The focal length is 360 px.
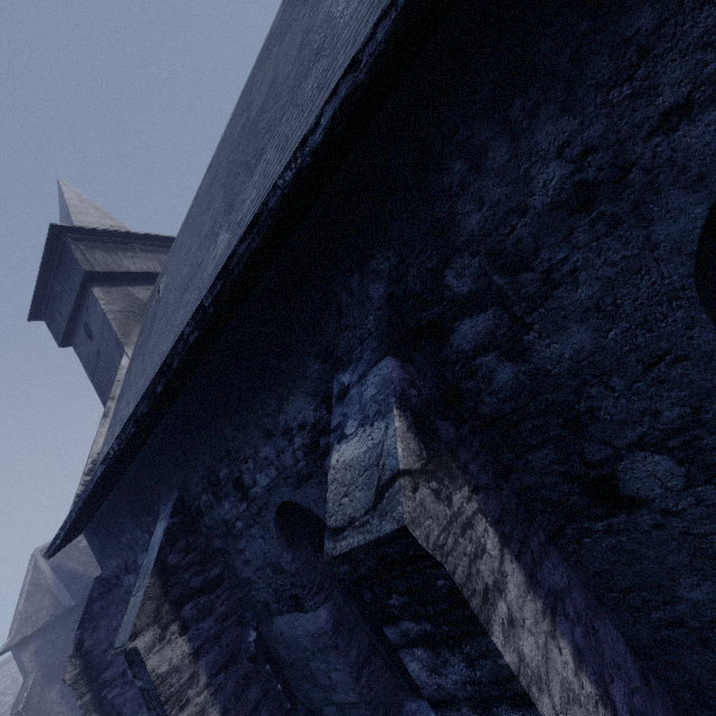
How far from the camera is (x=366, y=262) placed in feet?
9.16

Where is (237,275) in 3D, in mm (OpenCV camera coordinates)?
(-989, -676, 2943)

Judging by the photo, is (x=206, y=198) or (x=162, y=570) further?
(x=206, y=198)

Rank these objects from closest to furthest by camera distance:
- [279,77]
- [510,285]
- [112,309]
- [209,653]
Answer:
1. [510,285]
2. [209,653]
3. [279,77]
4. [112,309]

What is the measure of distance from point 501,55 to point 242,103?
7333 mm

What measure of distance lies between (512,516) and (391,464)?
1.04m

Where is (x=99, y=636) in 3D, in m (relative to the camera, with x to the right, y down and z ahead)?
(-5.19, 5.57, 7.17)

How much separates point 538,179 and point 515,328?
2.88 ft

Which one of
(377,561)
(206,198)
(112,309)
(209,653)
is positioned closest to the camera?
(377,561)

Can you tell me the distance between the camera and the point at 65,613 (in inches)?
849

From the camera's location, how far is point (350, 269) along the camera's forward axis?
2.88 m

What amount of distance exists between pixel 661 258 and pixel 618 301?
27cm

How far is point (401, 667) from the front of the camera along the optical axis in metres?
4.04

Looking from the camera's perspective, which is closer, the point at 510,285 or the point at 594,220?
the point at 594,220

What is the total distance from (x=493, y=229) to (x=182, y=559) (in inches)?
209

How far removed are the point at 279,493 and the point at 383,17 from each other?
4027mm

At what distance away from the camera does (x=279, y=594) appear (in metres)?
4.36

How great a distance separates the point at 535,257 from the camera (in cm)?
217

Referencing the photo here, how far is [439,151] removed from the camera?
234cm

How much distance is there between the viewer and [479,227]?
230 centimetres

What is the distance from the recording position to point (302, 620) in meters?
4.20

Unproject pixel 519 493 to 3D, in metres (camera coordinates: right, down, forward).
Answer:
(1.14, 0.96, 2.52)

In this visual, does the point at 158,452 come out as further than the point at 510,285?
Yes
